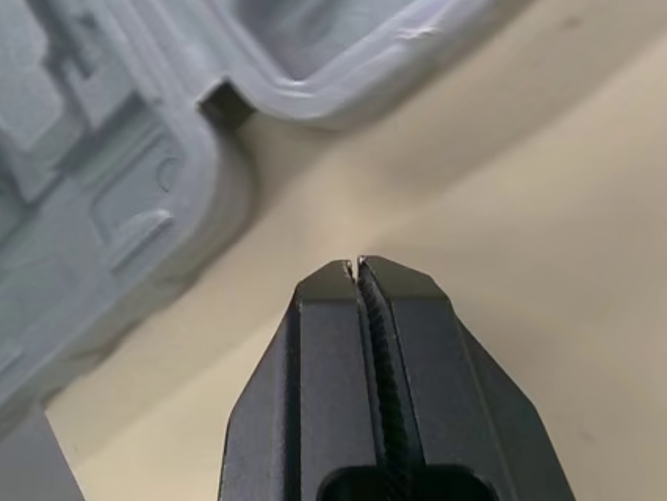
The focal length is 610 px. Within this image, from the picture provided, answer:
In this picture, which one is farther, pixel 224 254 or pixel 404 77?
pixel 224 254

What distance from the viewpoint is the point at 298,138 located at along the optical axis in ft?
0.40

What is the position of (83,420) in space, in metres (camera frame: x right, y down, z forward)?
(-0.055, 0.037, 0.135)

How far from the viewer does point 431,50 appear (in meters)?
0.10

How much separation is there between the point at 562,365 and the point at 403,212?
0.04m

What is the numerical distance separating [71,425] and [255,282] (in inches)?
2.19

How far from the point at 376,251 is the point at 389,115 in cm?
2.6

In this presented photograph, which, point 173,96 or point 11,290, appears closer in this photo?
point 173,96

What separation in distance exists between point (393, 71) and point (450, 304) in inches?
1.55

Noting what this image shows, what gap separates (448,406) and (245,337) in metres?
0.06

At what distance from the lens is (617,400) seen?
0.10m

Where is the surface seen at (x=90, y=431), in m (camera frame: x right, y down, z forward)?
(-0.053, 0.040, 0.134)

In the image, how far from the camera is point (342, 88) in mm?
99

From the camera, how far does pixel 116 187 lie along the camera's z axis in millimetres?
126

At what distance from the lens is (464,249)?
4.32 inches

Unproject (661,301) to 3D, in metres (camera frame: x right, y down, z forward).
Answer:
(0.051, 0.008, 0.099)

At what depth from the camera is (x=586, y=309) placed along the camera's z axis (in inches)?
4.04

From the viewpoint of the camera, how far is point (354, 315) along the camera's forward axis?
0.08 meters

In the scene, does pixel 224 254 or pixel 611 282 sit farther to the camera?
pixel 224 254

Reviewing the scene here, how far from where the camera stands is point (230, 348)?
0.12 m

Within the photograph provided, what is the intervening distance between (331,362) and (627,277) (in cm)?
5.7
